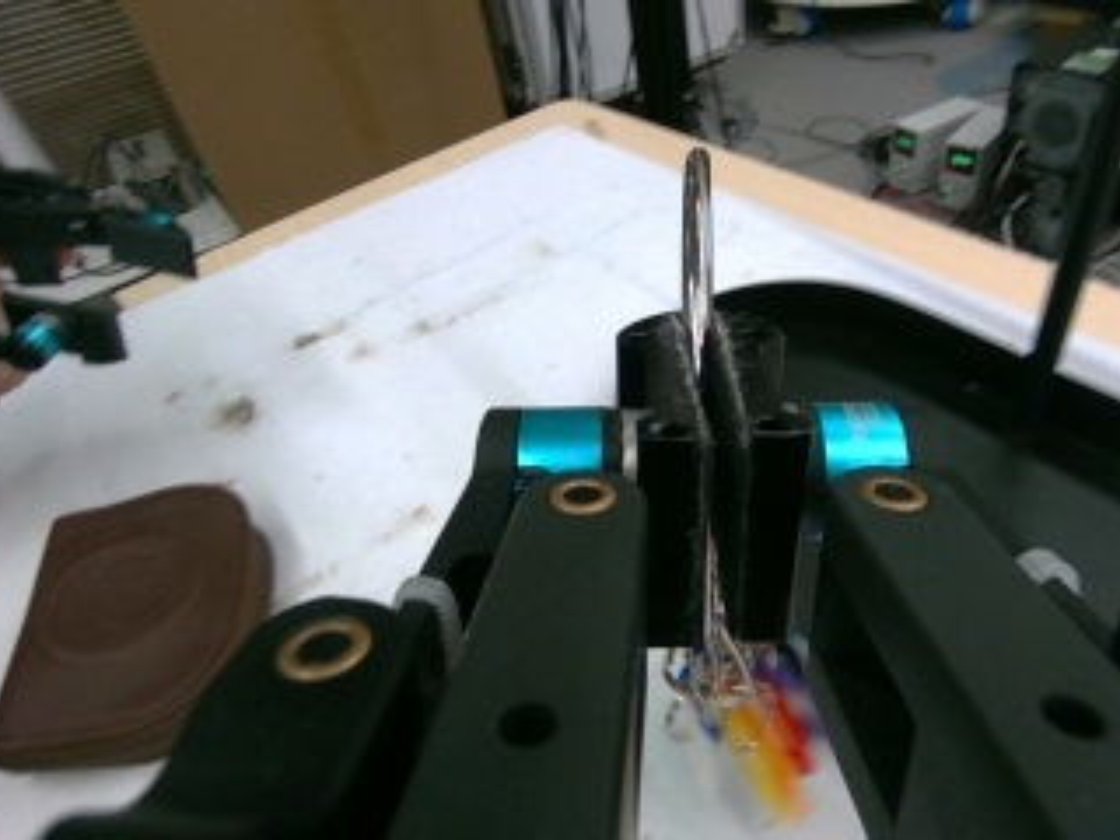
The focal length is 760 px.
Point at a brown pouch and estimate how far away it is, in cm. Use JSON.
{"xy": [152, 593], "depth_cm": 28.7}
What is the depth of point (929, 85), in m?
2.173
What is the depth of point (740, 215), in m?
0.499
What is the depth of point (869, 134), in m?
1.986
